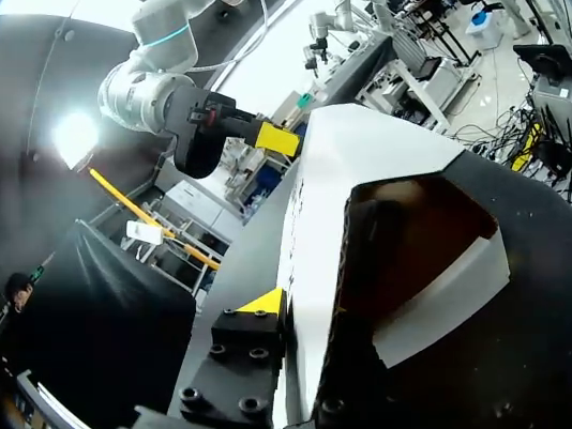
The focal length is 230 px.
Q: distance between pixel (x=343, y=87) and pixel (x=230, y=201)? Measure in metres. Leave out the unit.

4.24

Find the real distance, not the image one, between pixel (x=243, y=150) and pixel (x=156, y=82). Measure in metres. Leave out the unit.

4.90

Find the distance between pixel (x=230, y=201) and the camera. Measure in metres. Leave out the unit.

5.01

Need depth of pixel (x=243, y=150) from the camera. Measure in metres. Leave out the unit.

4.91

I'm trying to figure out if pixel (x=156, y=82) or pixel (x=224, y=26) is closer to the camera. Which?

pixel (x=156, y=82)

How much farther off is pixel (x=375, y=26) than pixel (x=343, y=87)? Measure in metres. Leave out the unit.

0.16

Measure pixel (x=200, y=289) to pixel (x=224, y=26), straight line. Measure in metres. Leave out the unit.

4.99

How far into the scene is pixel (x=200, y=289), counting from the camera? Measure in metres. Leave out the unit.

3.07

